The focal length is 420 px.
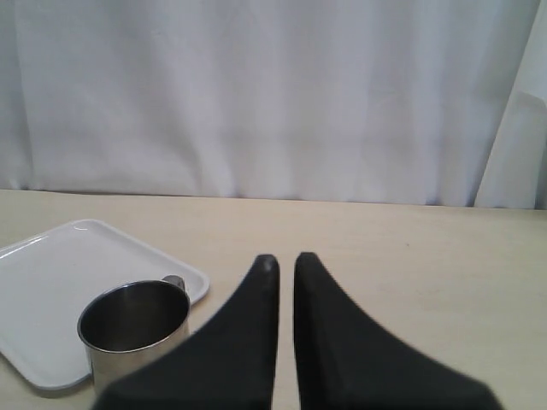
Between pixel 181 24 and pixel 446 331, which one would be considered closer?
pixel 446 331

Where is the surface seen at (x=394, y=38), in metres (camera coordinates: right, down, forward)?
(0.177, -0.217, 0.616)

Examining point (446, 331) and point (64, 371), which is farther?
point (446, 331)

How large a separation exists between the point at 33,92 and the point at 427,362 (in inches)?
29.18

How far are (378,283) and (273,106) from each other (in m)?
0.313

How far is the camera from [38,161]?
2.353 feet

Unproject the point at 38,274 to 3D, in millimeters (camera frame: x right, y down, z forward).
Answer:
(-278, 103, 506)

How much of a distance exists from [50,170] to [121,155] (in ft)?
0.423

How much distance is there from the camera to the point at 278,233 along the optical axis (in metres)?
0.622

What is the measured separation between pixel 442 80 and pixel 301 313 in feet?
2.064

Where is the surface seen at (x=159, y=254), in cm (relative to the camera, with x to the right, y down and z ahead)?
(-14.5, 8.6, 53.9)

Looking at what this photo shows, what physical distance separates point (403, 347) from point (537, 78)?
691 mm

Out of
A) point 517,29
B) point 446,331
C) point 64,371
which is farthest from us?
point 517,29

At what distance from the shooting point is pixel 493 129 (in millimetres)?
675

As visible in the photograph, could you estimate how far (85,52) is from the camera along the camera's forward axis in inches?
25.04

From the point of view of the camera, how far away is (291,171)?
713 millimetres

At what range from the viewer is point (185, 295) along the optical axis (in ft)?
1.154

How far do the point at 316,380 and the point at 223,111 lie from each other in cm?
62.3

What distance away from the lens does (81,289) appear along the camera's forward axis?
483 millimetres

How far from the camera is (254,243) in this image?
59.3 centimetres

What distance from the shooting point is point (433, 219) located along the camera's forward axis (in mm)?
688

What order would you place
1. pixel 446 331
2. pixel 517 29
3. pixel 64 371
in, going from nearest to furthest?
pixel 64 371 → pixel 446 331 → pixel 517 29

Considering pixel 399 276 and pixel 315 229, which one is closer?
pixel 399 276
